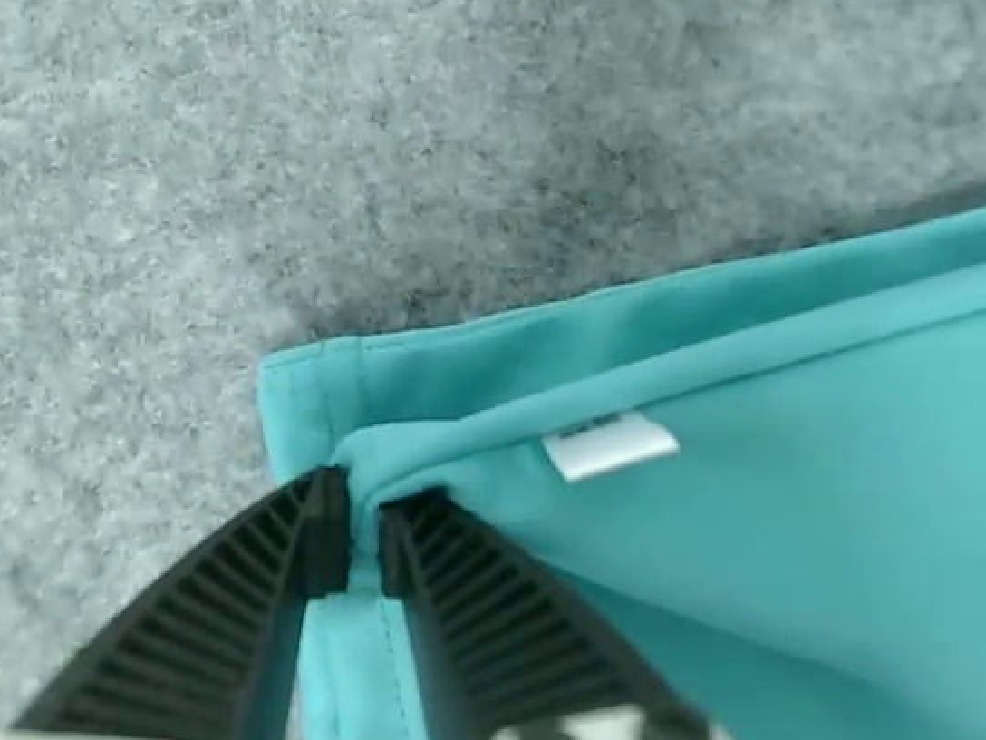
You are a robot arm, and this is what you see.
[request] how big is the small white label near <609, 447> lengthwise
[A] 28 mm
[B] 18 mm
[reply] [B]
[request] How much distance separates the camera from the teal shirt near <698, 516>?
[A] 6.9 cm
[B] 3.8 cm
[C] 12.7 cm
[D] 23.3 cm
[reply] [C]
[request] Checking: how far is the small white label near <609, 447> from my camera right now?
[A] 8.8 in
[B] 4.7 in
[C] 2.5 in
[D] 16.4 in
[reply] [B]
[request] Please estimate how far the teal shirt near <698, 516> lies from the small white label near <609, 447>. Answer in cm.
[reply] 2.0 cm
